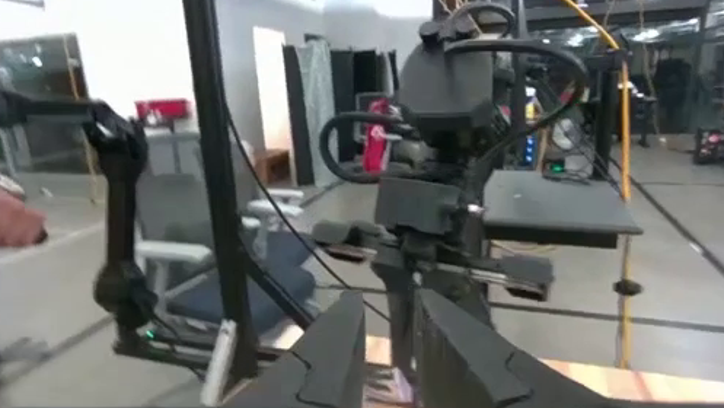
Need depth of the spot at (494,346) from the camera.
0.08m
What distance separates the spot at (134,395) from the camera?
2.08m
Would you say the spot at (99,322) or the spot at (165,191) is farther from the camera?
the spot at (99,322)
